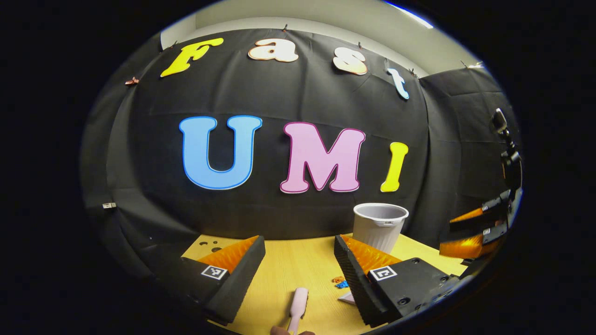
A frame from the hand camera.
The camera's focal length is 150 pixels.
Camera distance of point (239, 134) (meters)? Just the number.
0.491
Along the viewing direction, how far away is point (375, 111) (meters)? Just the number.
0.594
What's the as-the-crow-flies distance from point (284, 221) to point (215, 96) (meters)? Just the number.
0.651
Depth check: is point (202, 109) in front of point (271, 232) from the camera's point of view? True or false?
True
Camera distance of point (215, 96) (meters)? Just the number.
0.446
